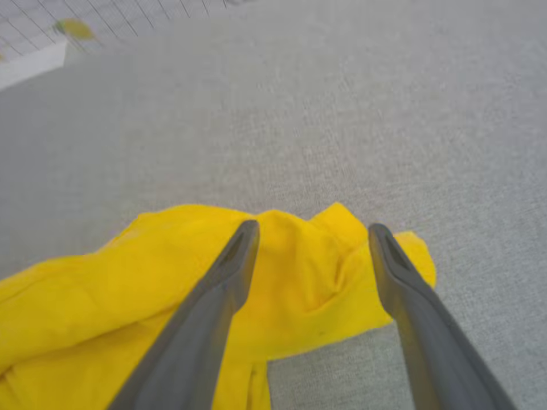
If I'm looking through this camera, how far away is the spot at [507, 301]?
14 cm

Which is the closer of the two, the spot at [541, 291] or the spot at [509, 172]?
The spot at [541, 291]

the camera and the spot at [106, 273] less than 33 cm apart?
Yes

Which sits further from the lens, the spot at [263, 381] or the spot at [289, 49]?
The spot at [289, 49]

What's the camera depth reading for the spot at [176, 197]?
20 cm

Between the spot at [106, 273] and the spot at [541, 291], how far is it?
23 cm

